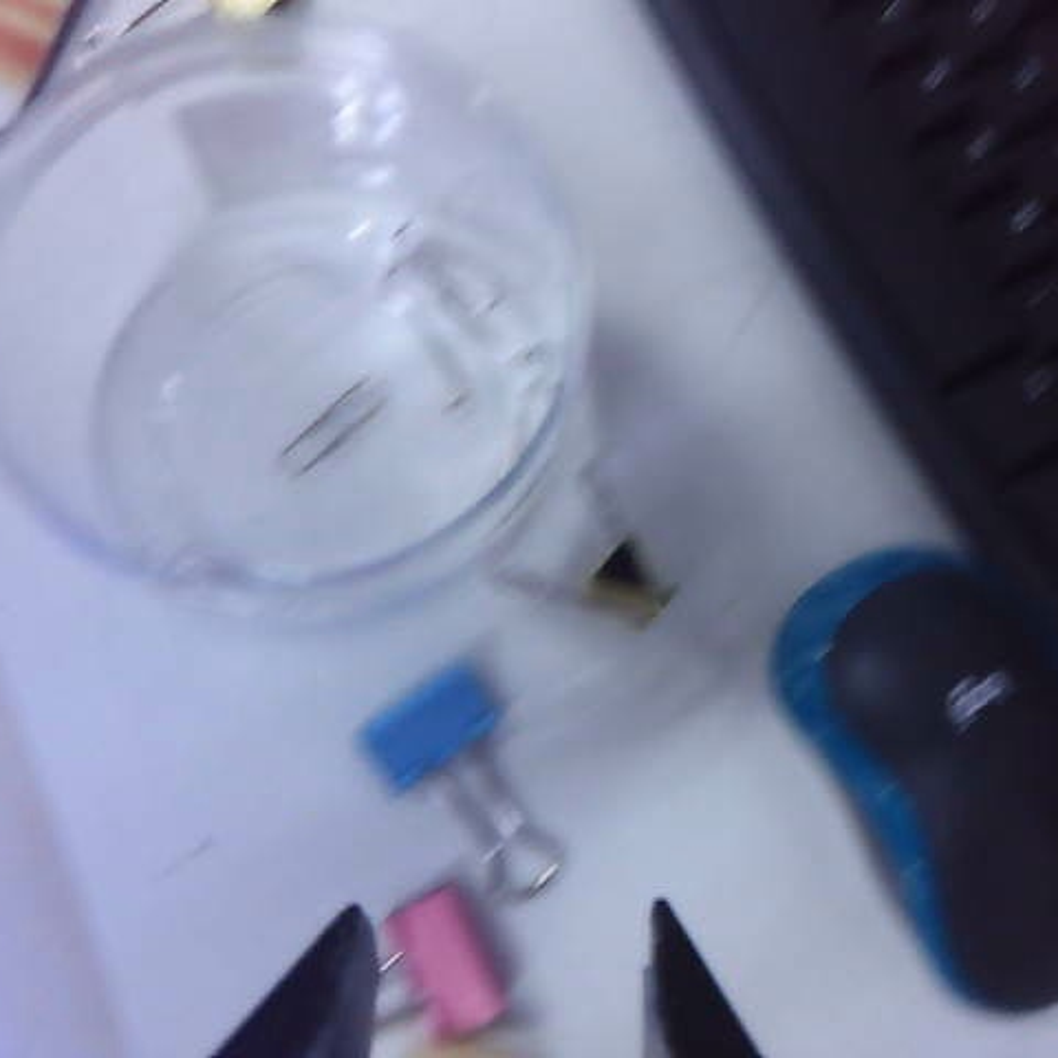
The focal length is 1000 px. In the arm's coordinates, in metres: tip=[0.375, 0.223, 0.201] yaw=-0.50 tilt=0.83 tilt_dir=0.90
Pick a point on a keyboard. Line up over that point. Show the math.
Keyboard: at (1032, 199)
Going straight down, the gripper lands at: (468, 851)
Offset right in the picture ≈ 0.118 m
Offset up in the picture ≈ 0.147 m
Picture right, in the arm's axes = (cos(yaw), sin(yaw)) = (cos(-0.50), sin(-0.50)) = (0.878, -0.479)
Picture up, in the arm's axes = (-sin(yaw), cos(yaw)) = (0.479, 0.878)
Move = offset right × picture right + offset up × picture up = 0.118 × (0.878, -0.479) + 0.147 × (0.479, 0.878) = (0.174, 0.073) m
Goal = tip + move = (0.375, 0.223) + (0.174, 0.073) = (0.549, 0.296) m
Distance to move = √(0.174² + 0.073²) = 0.189 m
Lined up already (within 0.02 m)? 0.189 ≥ 0.02, so no
